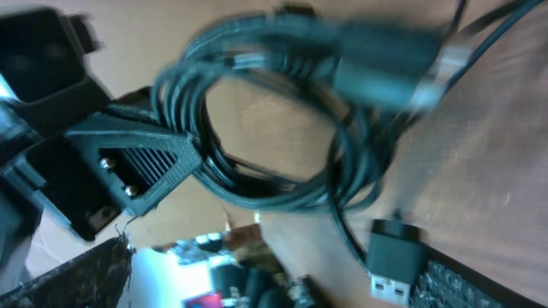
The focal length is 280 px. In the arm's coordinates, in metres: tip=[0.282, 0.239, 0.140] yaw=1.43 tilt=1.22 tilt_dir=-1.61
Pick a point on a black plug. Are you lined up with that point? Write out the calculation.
Black plug: pixel (396, 253)
Going straight down, the gripper lands: right of the picture
Offset right in the picture: about 0.021 m, after correcting for the viewing angle (in raw pixels, the point is left of the landing spot)
Offset up in the picture: about 0.011 m
Picture right, in the arm's axes = (cos(yaw), sin(yaw)) = (cos(1.43), sin(1.43)) = (0.140, 0.990)
Picture up, in the arm's axes = (-sin(yaw), cos(yaw)) = (-0.990, 0.140)
Move = offset right * picture right + offset up * picture up = 0.021 * (0.140, 0.990) + 0.011 * (-0.990, 0.140) = (-0.008, 0.022) m
Target = tip + move = (0.282, 0.239) + (-0.008, 0.022) = (0.274, 0.261) m
Length of the move = sqrt((-0.008)^2 + 0.022^2) = 0.023 m
Lined up (within 0.02 m)? 0.023 >= 0.02, so no
